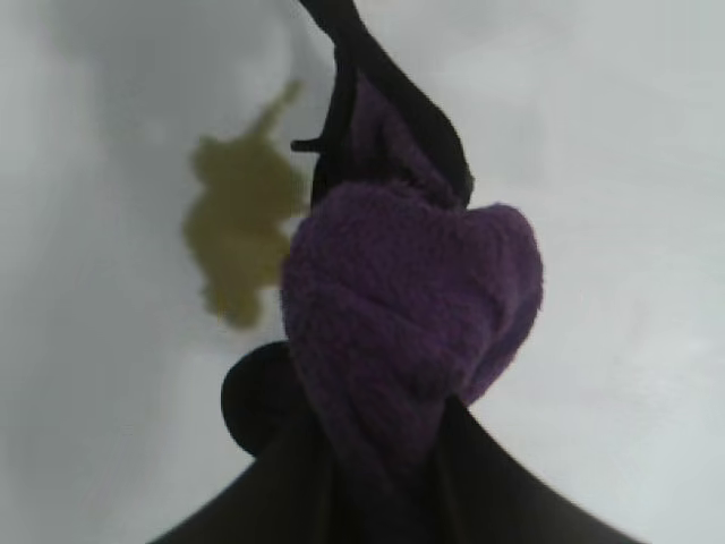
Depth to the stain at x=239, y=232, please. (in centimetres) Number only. 21.1
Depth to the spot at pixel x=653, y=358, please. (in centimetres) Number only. 21.3
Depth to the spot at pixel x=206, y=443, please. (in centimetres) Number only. 22.4
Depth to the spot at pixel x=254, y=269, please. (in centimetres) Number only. 21.2
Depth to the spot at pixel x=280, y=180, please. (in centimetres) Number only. 20.7
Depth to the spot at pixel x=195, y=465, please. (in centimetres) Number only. 22.5
